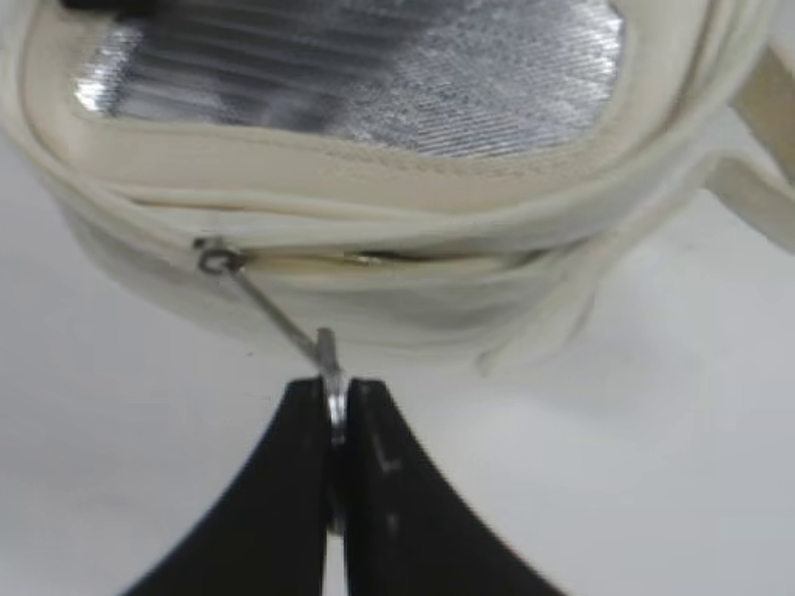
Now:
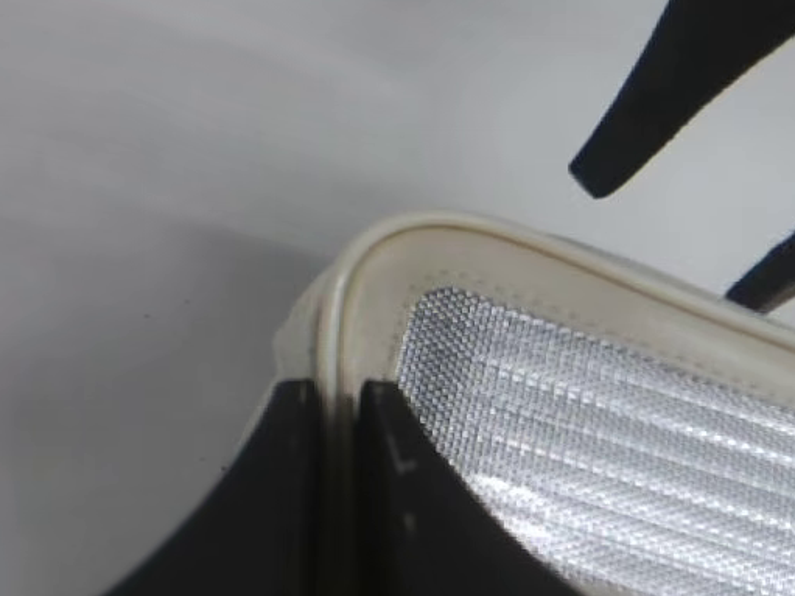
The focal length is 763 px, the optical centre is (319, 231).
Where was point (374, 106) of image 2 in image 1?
out of view
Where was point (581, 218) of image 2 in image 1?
out of view
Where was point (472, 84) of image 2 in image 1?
out of view
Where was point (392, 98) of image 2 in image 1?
out of view
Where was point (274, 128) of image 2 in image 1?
out of view
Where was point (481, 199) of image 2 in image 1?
out of view
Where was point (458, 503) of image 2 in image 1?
on the gripper
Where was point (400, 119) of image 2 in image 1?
out of view
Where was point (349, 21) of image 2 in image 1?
out of view
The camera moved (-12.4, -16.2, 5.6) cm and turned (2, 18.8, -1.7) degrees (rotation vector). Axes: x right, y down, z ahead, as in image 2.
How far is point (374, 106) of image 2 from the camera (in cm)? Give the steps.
Match in image 1: out of view, so can't triangulate
Depth ~ 33.3 cm
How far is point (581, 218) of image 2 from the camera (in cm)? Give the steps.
Match in image 1: out of view, so can't triangulate
Depth ~ 31.8 cm
